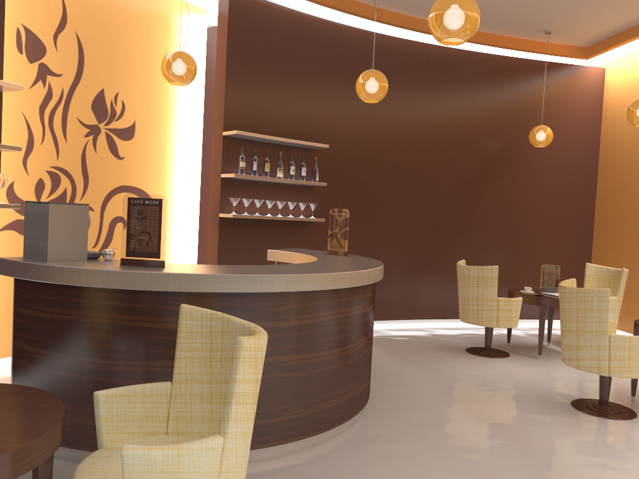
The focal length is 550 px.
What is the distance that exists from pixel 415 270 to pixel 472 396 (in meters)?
2.99

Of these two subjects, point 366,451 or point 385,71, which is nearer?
point 366,451

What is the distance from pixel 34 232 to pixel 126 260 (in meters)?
0.59

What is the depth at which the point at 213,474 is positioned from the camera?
1.86 metres

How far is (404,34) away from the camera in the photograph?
286 inches

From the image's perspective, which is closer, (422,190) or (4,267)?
(4,267)

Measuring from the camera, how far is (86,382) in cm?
301

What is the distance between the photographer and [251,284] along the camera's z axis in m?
3.04

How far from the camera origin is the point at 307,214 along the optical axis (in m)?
6.67

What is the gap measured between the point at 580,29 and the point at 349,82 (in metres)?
3.05

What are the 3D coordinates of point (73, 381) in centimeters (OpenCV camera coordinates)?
(-134, 78, 303)

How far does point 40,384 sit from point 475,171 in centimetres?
615

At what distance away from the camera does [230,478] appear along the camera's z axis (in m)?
1.94

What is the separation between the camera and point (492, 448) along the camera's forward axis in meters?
3.57

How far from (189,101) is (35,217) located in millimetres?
3542

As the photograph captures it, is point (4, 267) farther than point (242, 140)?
No

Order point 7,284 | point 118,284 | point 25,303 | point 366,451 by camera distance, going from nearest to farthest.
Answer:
point 118,284 → point 25,303 → point 366,451 → point 7,284

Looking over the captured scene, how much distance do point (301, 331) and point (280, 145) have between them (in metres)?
3.53

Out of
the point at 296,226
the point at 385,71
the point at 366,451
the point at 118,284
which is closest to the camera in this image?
the point at 118,284

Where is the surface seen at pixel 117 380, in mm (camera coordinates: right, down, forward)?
(-1090, 760, 2989)

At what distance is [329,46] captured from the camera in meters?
6.69

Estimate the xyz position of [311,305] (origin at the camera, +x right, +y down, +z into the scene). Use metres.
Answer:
(-0.05, 0.39, 3.31)

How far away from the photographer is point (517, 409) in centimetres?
436
